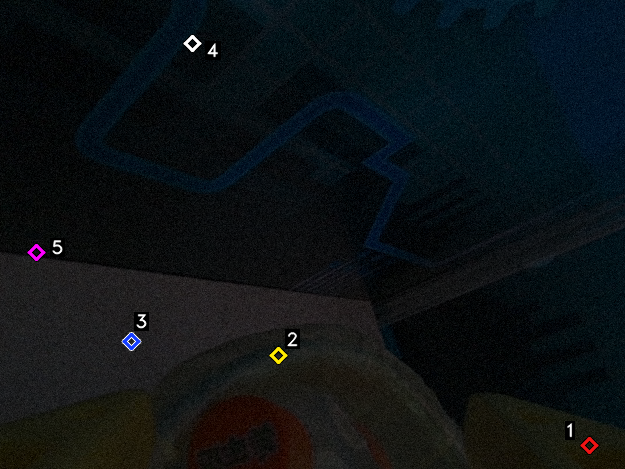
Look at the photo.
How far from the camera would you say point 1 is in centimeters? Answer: approximately 6.8 cm
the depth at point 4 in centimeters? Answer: approximately 25.0 cm
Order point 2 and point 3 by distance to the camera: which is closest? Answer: point 2
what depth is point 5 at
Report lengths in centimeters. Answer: approximately 38.5 cm
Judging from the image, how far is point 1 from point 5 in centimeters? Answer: approximately 42.6 cm
